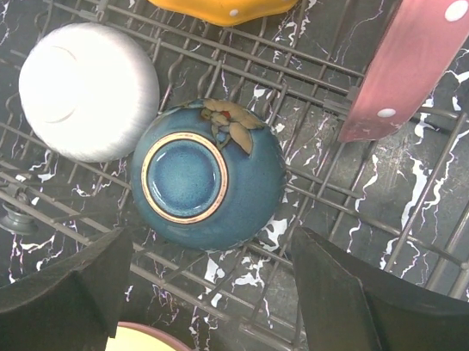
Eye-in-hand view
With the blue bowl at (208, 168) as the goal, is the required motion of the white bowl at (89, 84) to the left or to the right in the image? right
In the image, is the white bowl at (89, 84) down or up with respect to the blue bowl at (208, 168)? up
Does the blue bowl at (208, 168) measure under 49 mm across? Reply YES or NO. NO
